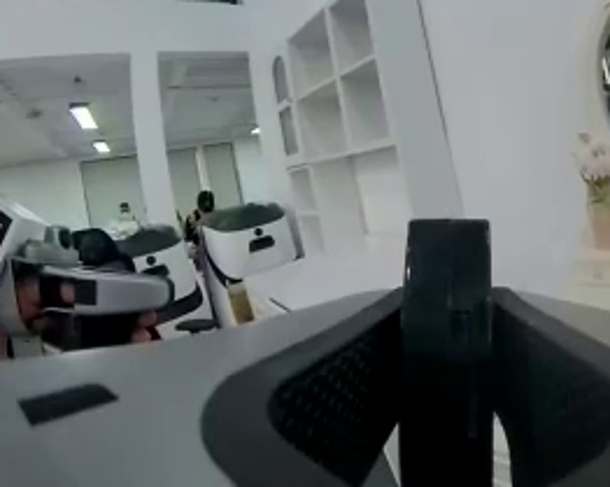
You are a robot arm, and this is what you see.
the makeup near x=448, y=339 observed depth	8cm
farther one between the spot at x=278, y=36 and the spot at x=545, y=78	The spot at x=278, y=36
the spot at x=275, y=215 depth value	242cm
the spot at x=147, y=122 depth value	272cm
